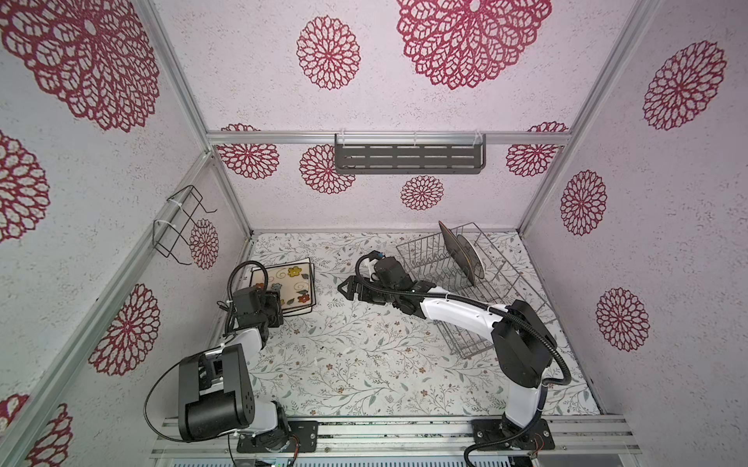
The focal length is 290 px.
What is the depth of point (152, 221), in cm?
73.1
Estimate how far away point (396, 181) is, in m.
1.102
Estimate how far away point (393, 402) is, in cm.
81.5
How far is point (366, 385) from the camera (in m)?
0.845
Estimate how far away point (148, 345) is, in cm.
73.0
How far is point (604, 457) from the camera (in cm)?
75.4
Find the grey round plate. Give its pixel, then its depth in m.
(473, 255), 0.935 m
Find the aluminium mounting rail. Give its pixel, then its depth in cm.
(498, 434), 75.5 cm
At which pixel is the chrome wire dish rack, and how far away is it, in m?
(461, 260), 1.062 m
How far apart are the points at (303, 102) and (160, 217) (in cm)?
51.3
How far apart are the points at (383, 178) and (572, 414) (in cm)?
94.5
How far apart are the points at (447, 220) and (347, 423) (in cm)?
86.7
